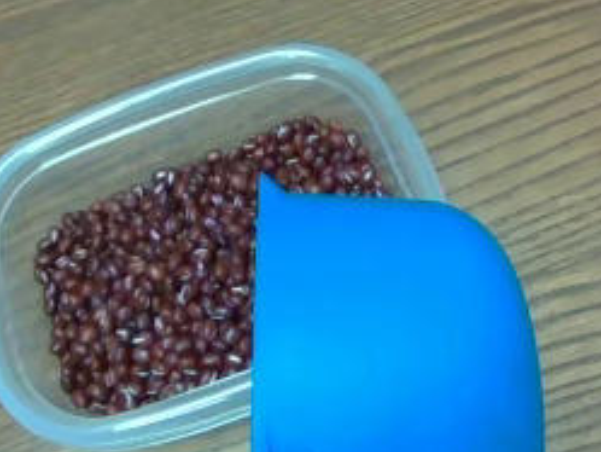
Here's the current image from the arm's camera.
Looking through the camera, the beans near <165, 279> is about 0.279 metres away.
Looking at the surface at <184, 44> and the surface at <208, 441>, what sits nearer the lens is the surface at <208, 441>.
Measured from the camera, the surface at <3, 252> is 0.268 metres away.
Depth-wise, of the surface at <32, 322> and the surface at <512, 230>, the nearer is the surface at <32, 322>.
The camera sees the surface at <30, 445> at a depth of 0.307 metres.
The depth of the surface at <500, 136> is 0.335 metres.
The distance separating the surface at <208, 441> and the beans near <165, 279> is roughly 0.069 metres.
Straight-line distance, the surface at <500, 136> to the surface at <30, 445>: 0.231 metres.
